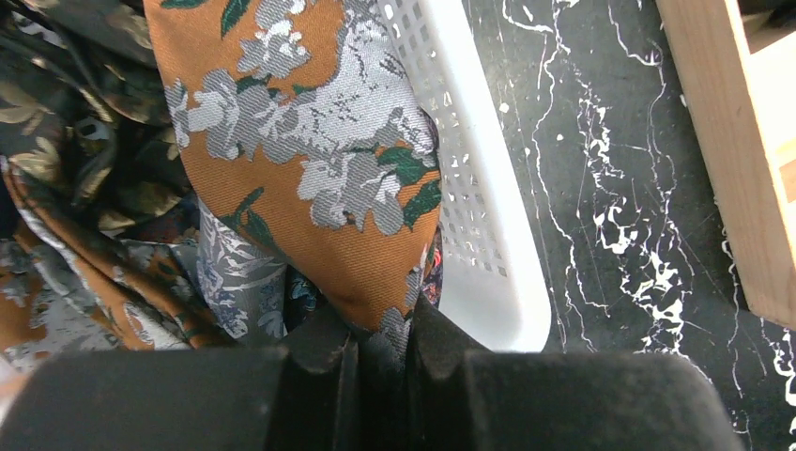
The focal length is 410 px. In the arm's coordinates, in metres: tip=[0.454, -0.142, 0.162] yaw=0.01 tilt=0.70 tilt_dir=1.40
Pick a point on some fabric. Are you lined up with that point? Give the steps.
Fabric: at (220, 196)
Going straight down, the gripper lands at: (357, 215)
Error right in the image ~ -0.042 m
Error up in the image ~ 0.036 m
Image right, in the arm's axes = (cos(yaw), sin(yaw)) = (cos(0.01), sin(0.01)) = (1.000, 0.010)
Image up, in the arm's axes = (-sin(yaw), cos(yaw)) = (-0.010, 1.000)
Move = error right * image right + error up * image up = -0.042 * (1.000, 0.010) + 0.036 * (-0.010, 1.000) = (-0.042, 0.036) m
Goal = tip + move = (0.454, -0.142) + (-0.042, 0.036) = (0.412, -0.106) m
Distance to move = sqrt((-0.042)**2 + 0.036**2) = 0.055 m
Lined up (within 0.02 m)? 0.055 >= 0.02, so no
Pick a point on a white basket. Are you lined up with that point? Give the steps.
White basket: at (496, 303)
Going straight down, the gripper lands at: (357, 215)
Error right in the image ~ 0.071 m
Error up in the image ~ -0.038 m
Image right, in the arm's axes = (cos(yaw), sin(yaw)) = (cos(0.01), sin(0.01)) = (1.000, 0.010)
Image up, in the arm's axes = (-sin(yaw), cos(yaw)) = (-0.010, 1.000)
Move = error right * image right + error up * image up = 0.071 * (1.000, 0.010) + (-0.038) * (-0.010, 1.000) = (0.071, -0.037) m
Goal = tip + move = (0.454, -0.142) + (0.071, -0.037) = (0.525, -0.179) m
Distance to move = sqrt(0.071**2 + (-0.037)**2) = 0.080 m
Lined up (within 0.02 m)? 0.080 >= 0.02, so no
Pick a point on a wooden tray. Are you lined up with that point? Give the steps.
Wooden tray: at (736, 61)
Going straight down, the gripper lands at: (357, 215)
Error right in the image ~ 0.239 m
Error up in the image ~ 0.102 m
Image right, in the arm's axes = (cos(yaw), sin(yaw)) = (cos(0.01), sin(0.01)) = (1.000, 0.010)
Image up, in the arm's axes = (-sin(yaw), cos(yaw)) = (-0.010, 1.000)
Move = error right * image right + error up * image up = 0.239 * (1.000, 0.010) + 0.102 * (-0.010, 1.000) = (0.238, 0.104) m
Goal = tip + move = (0.454, -0.142) + (0.238, 0.104) = (0.692, -0.038) m
Distance to move = sqrt(0.238**2 + 0.104**2) = 0.260 m
Lined up (within 0.02 m)? 0.260 >= 0.02, so no
